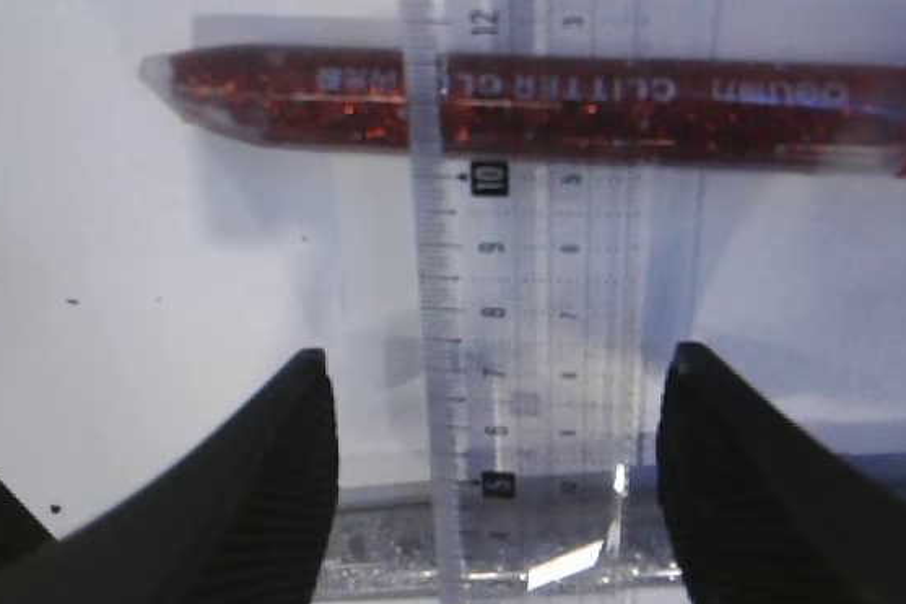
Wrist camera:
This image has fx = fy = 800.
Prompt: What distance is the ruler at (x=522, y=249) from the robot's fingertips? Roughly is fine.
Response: 2 cm.

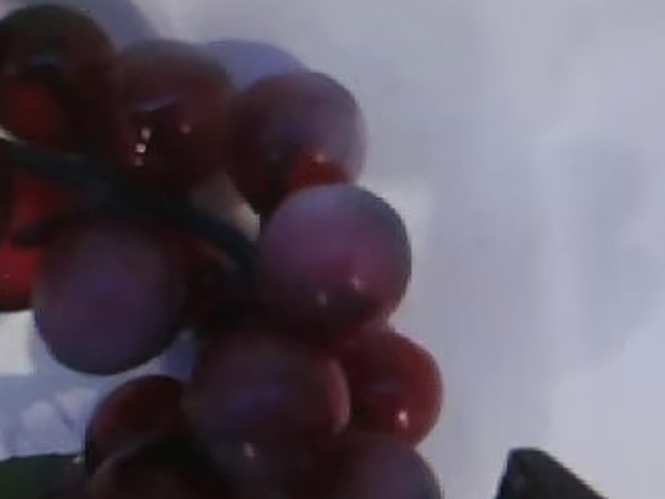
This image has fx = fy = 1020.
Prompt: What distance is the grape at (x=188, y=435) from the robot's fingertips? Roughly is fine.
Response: 1 cm.

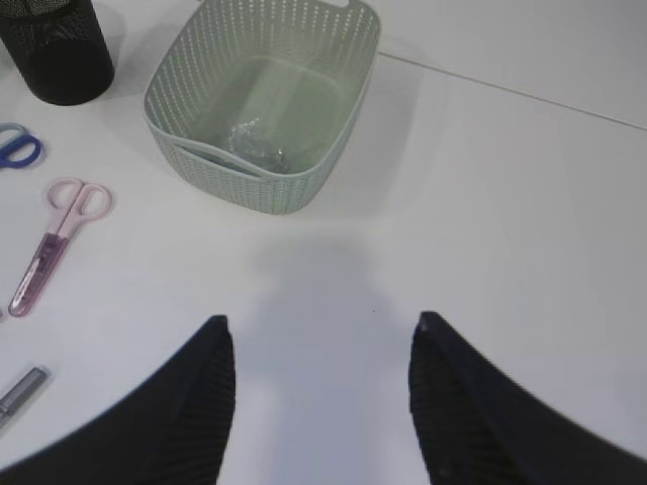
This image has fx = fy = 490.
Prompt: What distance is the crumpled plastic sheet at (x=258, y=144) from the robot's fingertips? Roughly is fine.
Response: 36 cm.

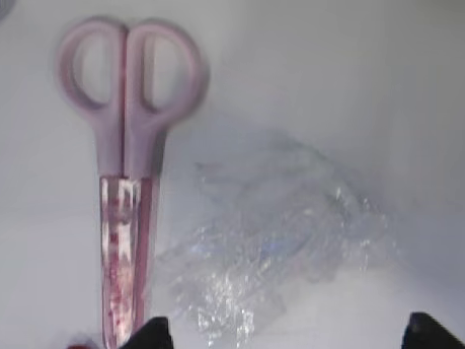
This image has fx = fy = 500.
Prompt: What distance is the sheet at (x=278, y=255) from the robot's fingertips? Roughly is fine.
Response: 7 cm.

